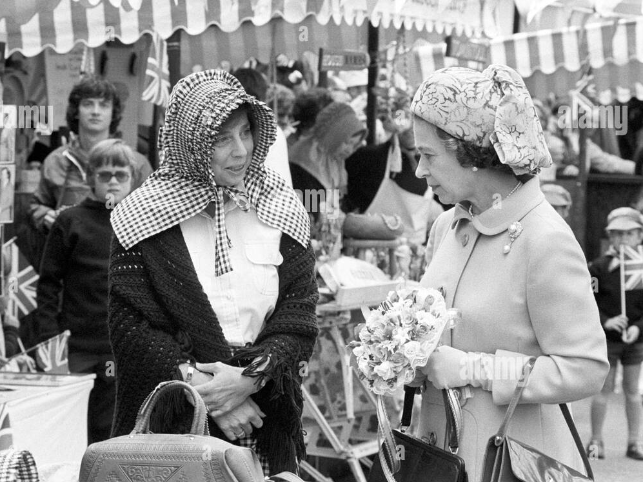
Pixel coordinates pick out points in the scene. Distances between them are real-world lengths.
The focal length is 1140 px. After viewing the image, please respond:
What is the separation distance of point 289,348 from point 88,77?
367 cm

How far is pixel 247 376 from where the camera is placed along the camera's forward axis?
323 cm

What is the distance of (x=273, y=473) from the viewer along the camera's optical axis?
3328 mm

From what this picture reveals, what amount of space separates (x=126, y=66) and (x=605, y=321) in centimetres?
364

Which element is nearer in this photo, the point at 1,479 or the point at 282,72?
the point at 1,479

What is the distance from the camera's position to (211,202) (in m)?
3.36

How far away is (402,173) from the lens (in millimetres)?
7607

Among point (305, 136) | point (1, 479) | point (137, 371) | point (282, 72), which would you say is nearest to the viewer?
point (1, 479)

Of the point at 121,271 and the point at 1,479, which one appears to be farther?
the point at 121,271

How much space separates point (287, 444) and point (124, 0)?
3.16 m

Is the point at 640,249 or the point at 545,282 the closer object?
the point at 545,282

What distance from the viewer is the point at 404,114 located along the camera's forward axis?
798 cm

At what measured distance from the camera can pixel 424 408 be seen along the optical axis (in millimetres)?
2988

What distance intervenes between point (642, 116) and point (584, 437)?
6622 mm

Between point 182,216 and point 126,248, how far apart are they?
189mm

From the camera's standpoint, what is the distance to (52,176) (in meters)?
6.25

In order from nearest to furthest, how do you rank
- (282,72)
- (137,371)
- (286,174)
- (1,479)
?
(1,479) < (137,371) < (286,174) < (282,72)

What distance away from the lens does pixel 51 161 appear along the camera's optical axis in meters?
6.28

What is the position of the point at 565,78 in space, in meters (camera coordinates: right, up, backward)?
(2.17, 1.44, -10.14)

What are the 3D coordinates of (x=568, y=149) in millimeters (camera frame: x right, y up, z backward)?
(2283, 850, -10560)

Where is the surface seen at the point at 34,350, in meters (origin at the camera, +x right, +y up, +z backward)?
(-1.38, -0.53, -5.46)

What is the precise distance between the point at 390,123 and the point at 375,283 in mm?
1884

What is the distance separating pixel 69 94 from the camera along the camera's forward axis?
6558mm
